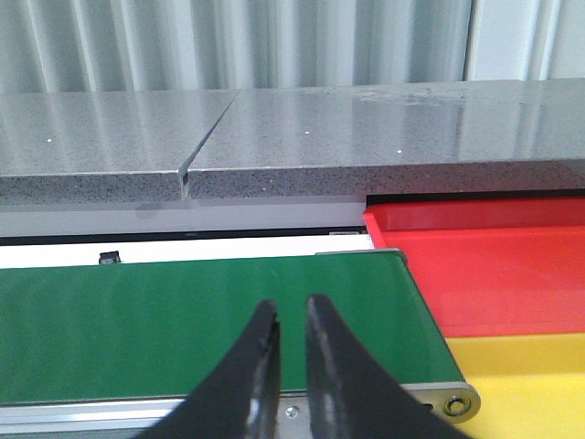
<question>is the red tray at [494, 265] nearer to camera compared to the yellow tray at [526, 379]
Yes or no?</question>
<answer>no</answer>
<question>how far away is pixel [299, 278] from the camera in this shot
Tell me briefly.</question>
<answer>Looks like 14 inches.</answer>
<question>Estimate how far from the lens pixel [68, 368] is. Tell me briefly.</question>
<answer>Maybe 11 inches.</answer>
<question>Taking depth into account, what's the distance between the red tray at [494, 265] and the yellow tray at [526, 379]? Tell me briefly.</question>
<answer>Somewhere around 6 inches.</answer>
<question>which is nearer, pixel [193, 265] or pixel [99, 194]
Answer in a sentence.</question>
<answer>Pixel [193, 265] is the nearer one.</answer>
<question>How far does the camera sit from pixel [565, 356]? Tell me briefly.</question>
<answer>13 inches.</answer>
